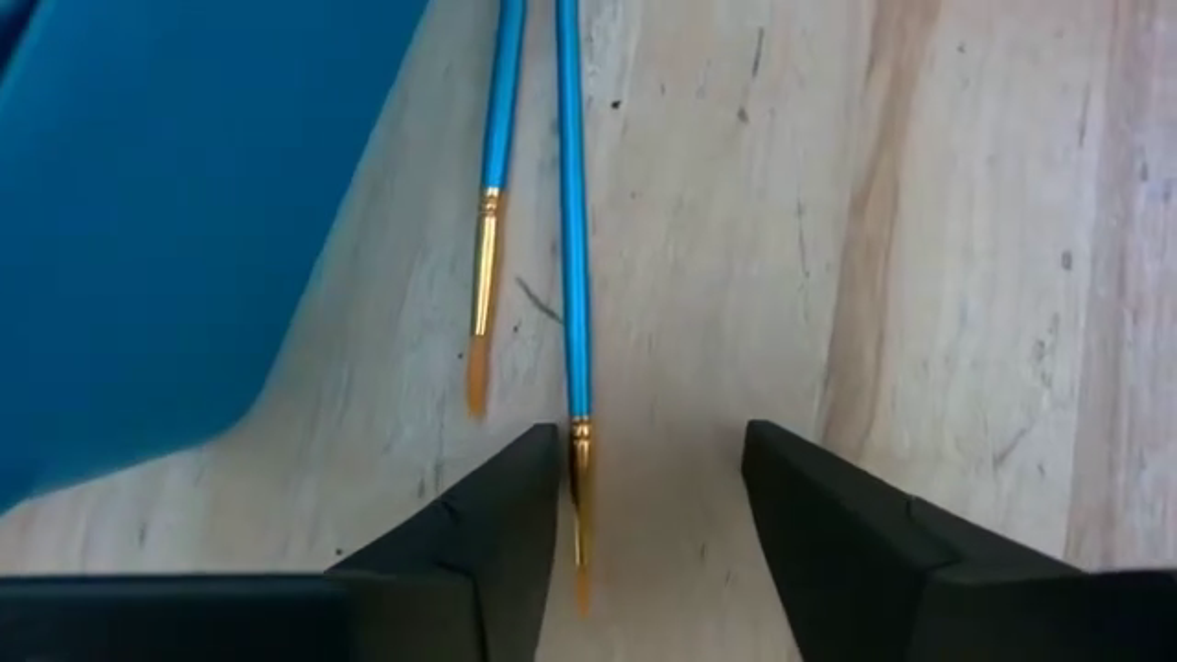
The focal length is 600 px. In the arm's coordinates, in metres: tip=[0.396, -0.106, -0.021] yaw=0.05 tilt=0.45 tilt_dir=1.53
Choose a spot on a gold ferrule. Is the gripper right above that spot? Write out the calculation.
Gold ferrule: at (491, 205)
Where the gripper would land: (648, 441)
Offset right in the picture ~ -0.028 m
Offset up in the picture ~ 0.039 m
Picture right, in the arm's axes = (cos(yaw), sin(yaw)) = (cos(0.05), sin(0.05)) = (0.999, 0.050)
Picture up, in the arm's axes = (-sin(yaw), cos(yaw)) = (-0.050, 0.999)
Move = offset right * picture right + offset up * picture up = -0.028 * (0.999, 0.050) + 0.039 * (-0.050, 0.999) = (-0.030, 0.038) m
New position = tip + move = (0.396, -0.106) + (-0.030, 0.038) = (0.366, -0.068) m
Distance to move = sqrt((-0.030)**2 + 0.038**2) = 0.048 m
Lined up (within 0.02 m)? 0.048 >= 0.02, so no
